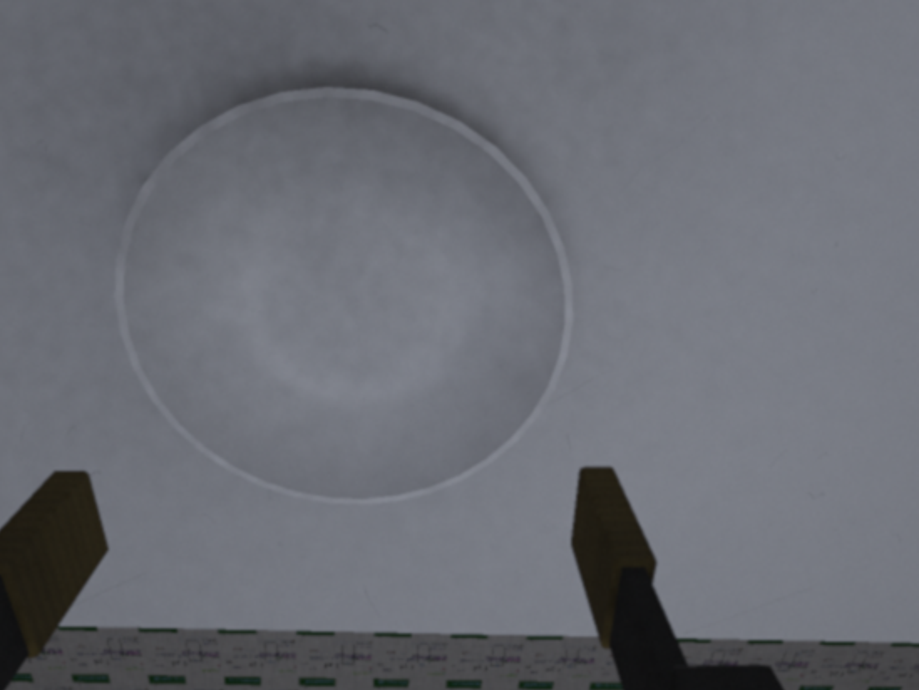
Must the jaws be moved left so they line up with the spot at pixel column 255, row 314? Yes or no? Yes
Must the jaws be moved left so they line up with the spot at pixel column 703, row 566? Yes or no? No
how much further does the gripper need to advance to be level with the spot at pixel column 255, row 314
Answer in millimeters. Around 130mm
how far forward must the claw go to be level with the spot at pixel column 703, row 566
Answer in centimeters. Around 13.8cm
